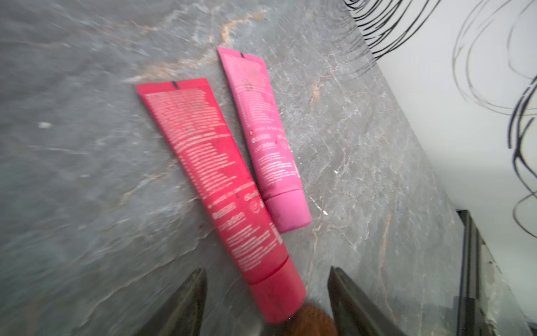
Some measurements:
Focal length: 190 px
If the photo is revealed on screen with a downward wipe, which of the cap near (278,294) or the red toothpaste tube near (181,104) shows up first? the red toothpaste tube
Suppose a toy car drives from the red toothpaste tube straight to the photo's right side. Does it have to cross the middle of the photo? yes
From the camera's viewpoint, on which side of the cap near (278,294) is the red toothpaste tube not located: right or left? right
